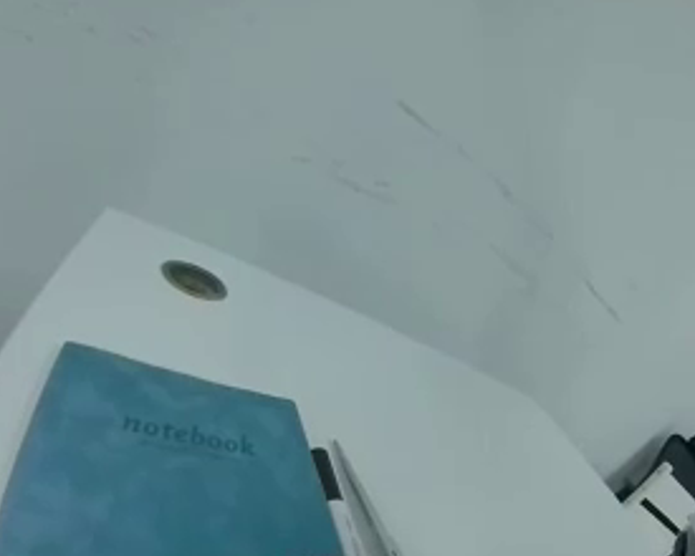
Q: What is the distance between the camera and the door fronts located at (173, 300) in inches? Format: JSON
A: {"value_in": null}
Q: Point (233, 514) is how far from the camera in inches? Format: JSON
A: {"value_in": 5.6}
